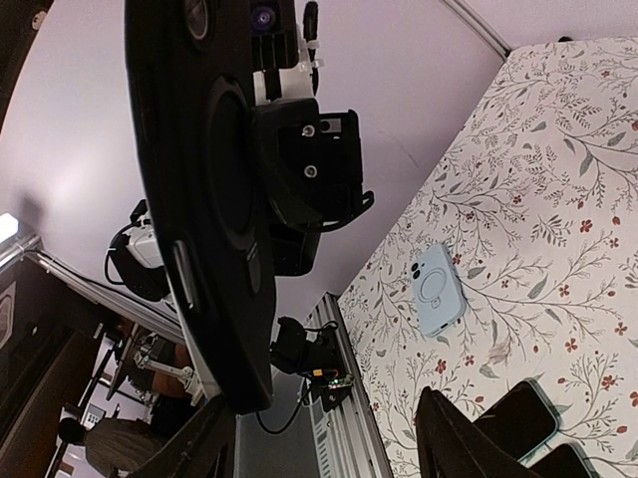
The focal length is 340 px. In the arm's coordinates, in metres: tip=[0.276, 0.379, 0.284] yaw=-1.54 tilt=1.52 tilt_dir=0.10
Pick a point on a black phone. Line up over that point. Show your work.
Black phone: pixel (519, 423)
Going straight down, the gripper lands at: (325, 411)
Gap right in the picture ≈ -0.052 m (as if seen from straight overhead; perspective puts the point's pixel right of the landing spot)
Gap up in the picture ≈ 0.076 m (as if seen from straight overhead; perspective puts the point's pixel below the landing spot)
Picture right, in the arm's axes = (cos(yaw), sin(yaw)) = (cos(-1.54), sin(-1.54)) = (0.031, -1.000)
Picture up, in the arm's axes = (-sin(yaw), cos(yaw)) = (1.000, 0.031)
Move = gap right * picture right + gap up * picture up = -0.052 * (0.031, -1.000) + 0.076 * (1.000, 0.031) = (0.074, 0.054) m
Target = tip + move = (0.276, 0.379) + (0.074, 0.054) = (0.350, 0.433) m
Length of the move = sqrt(0.074^2 + 0.054^2) = 0.092 m
Lined up to begin with (within 0.02 m)? 0.092 >= 0.02, so no
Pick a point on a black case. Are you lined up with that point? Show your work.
Black case: pixel (189, 80)
Going straight down, the gripper lands at: (325, 411)
Gap right in the picture ≈ 0.057 m (as if seen from straight overhead; perspective puts the point's pixel left of the landing spot)
Gap up in the picture ≈ 0.023 m
Picture right, in the arm's axes = (cos(yaw), sin(yaw)) = (cos(-1.54), sin(-1.54)) = (0.031, -1.000)
Picture up, in the arm's axes = (-sin(yaw), cos(yaw)) = (1.000, 0.031)
Move = gap right * picture right + gap up * picture up = 0.057 * (0.031, -1.000) + 0.023 * (1.000, 0.031) = (0.025, -0.056) m
Target = tip + move = (0.276, 0.379) + (0.025, -0.056) = (0.301, 0.323) m
Length of the move = sqrt(0.025^2 + (-0.056)^2) = 0.061 m
Lined up (within 0.02 m)? 0.061 >= 0.02, so no
